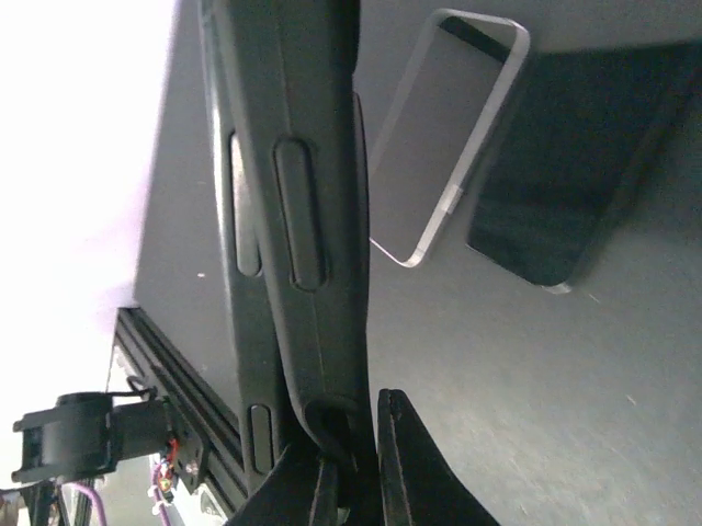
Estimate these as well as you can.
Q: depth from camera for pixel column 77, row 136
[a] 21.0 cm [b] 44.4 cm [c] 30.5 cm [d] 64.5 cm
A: [d]
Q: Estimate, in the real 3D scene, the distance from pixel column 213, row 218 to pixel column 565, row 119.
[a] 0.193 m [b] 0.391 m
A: [b]
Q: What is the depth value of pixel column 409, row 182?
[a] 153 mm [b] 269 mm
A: [b]
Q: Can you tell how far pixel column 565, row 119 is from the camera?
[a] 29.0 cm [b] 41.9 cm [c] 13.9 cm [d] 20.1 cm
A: [d]
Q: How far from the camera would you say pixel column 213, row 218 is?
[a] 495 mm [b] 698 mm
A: [a]
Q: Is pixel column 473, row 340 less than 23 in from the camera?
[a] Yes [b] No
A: [a]
